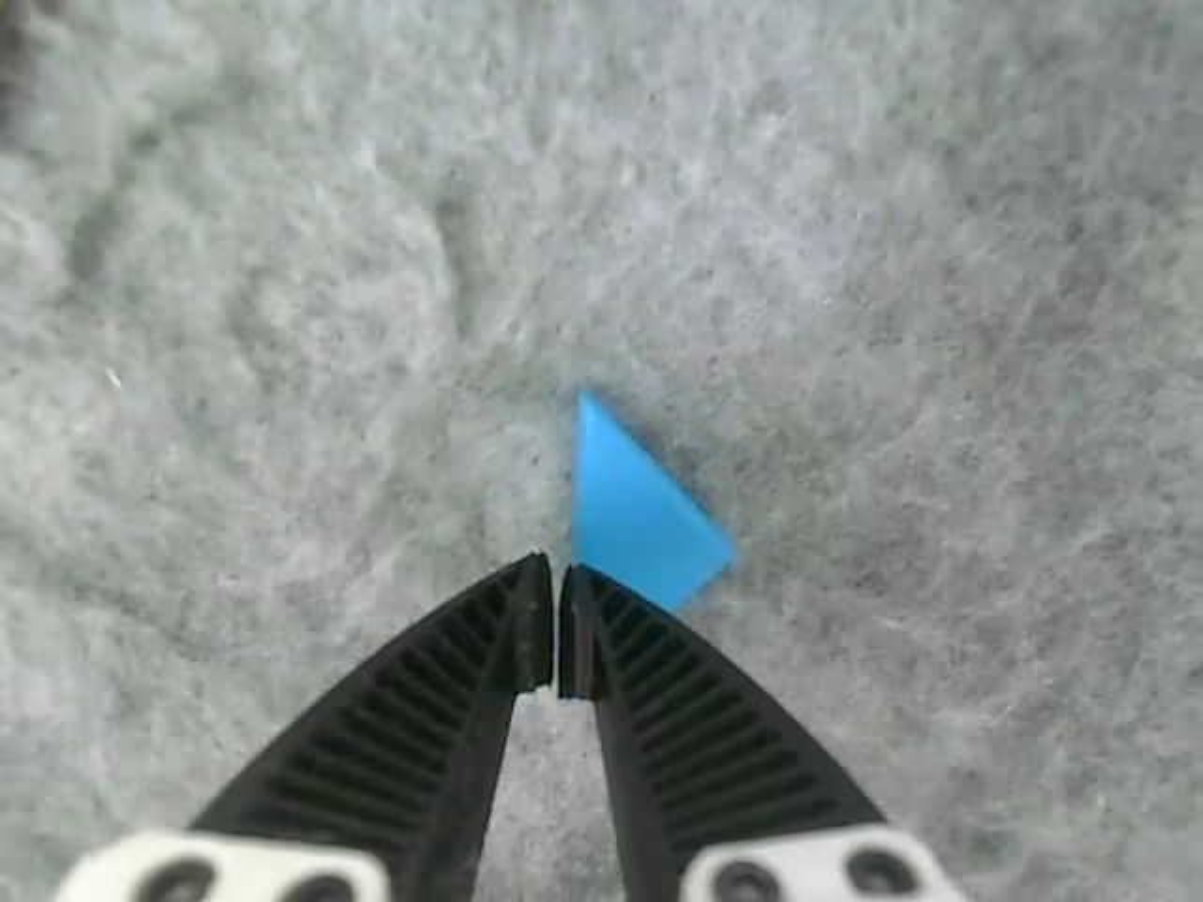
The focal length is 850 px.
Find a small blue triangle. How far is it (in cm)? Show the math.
Location: (641, 530)
Endpoints: (576, 553), (662, 472)
Span in pixels = √((662 - 576)² + (553 - 472)²) = 118 px
Physical span ≈ 1.8 cm
Distance from the camera = focal length · physical span / span in pixels = 850 · 1.8 / 118 = 13.0 cm
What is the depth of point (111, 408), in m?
0.122
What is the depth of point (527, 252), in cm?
12.0
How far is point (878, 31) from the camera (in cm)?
11.8
